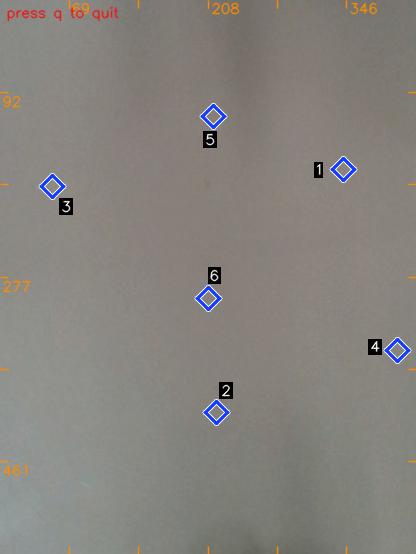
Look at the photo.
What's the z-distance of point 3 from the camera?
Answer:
50.2 centimeters.
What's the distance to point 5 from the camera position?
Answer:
53.3 centimeters.
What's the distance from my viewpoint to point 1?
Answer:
57.3 centimeters.
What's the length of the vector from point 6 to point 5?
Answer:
16.4 centimeters.
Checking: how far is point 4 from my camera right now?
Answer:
60.6 centimeters.
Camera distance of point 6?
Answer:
54.8 centimeters.
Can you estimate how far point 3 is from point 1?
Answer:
27.1 centimeters.
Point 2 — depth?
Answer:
56.0 centimeters.
